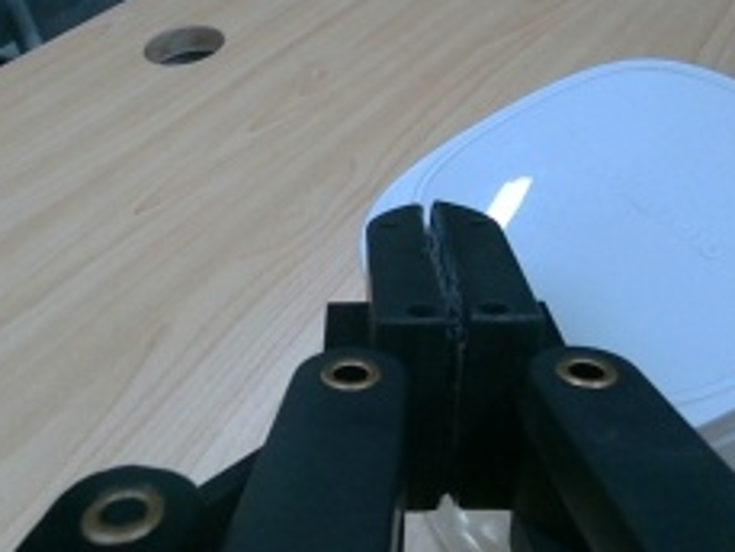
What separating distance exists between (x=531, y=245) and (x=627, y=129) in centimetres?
3.1

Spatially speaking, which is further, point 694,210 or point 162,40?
point 162,40

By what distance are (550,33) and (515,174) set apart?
317 millimetres

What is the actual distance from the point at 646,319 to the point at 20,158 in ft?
1.118

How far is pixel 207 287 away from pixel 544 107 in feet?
0.593

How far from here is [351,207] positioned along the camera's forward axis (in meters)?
0.310

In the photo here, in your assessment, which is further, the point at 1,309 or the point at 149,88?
the point at 149,88

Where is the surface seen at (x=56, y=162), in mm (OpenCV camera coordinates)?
(-156, -57, 352)

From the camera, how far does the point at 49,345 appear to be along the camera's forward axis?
10.49 inches

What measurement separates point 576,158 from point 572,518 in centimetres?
7.4

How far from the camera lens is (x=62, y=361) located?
10.28 inches

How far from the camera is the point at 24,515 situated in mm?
218

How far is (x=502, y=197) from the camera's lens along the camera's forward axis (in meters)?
0.125

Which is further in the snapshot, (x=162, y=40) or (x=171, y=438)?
(x=162, y=40)

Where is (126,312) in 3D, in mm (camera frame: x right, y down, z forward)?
(-95, 15, 276)

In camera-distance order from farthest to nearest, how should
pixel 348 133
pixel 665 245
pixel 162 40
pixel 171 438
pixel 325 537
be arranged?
pixel 162 40
pixel 348 133
pixel 171 438
pixel 665 245
pixel 325 537

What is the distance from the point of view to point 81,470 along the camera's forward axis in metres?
0.228

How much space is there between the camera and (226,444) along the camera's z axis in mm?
231

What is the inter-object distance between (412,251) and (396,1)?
39.2cm

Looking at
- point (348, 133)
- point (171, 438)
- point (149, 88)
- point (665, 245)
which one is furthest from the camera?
point (149, 88)

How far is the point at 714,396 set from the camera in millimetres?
93

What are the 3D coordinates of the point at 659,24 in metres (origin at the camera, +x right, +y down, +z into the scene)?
(0.173, -0.149, 0.408)

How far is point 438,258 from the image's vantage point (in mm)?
100
